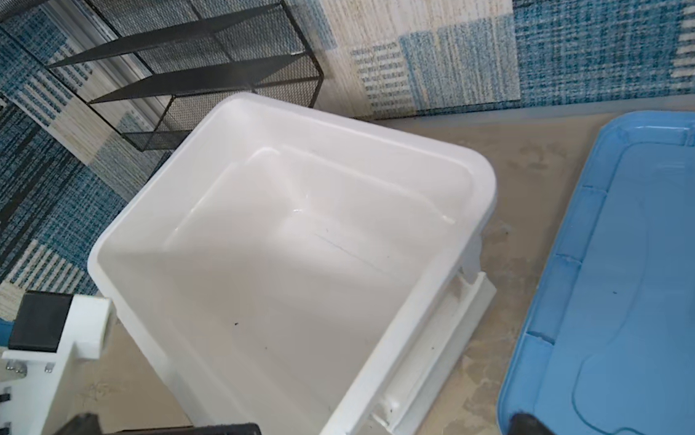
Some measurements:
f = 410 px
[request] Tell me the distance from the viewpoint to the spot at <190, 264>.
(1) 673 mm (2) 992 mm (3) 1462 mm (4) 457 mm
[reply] 4
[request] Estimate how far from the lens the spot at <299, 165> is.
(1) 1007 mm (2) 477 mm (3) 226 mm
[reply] 2
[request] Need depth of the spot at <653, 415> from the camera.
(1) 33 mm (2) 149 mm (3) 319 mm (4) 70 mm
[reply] 3
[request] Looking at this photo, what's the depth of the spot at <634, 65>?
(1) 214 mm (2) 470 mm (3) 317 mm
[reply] 2
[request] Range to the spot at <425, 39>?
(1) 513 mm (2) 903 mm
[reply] 1
